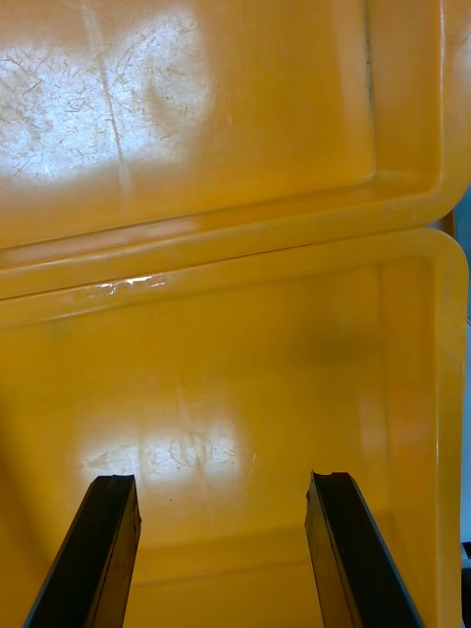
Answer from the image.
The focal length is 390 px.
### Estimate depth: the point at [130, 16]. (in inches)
Around 8 in.

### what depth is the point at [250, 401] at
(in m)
Around 0.28 m.

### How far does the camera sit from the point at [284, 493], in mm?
Around 310 mm.

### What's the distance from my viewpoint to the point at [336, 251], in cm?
Around 19 cm.

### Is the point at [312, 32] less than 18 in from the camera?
Yes.

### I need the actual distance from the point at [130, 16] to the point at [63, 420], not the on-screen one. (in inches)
Around 11 in.

